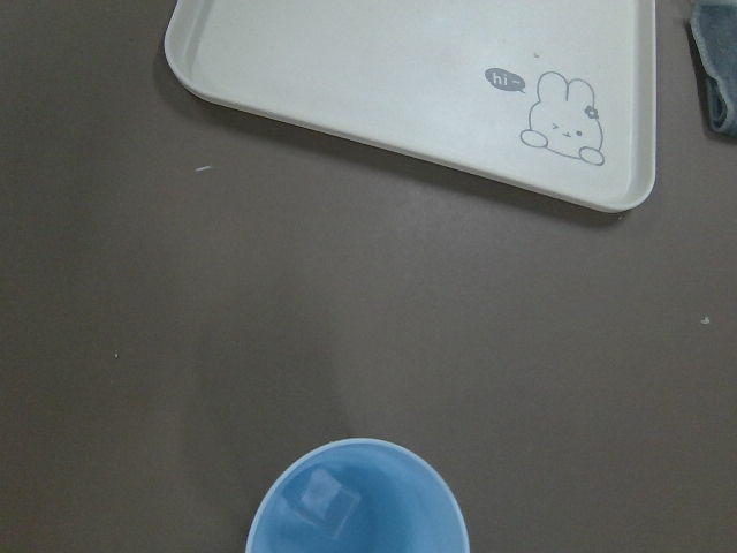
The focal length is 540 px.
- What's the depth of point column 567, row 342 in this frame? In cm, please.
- 34.1 cm
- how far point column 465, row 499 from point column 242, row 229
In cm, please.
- 20.1 cm
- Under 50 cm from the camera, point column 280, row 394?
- Yes
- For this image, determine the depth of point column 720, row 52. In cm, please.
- 43.2 cm
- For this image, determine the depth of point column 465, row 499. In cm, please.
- 30.1 cm
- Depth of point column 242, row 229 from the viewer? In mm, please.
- 316 mm
